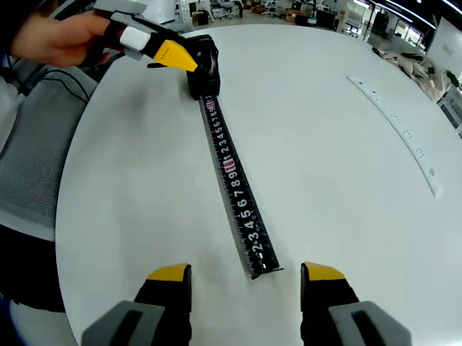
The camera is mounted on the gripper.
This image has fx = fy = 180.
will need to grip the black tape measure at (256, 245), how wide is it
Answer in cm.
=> Roughly 2.2 centimeters.
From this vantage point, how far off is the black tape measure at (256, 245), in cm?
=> Its depth is about 13.4 centimeters.
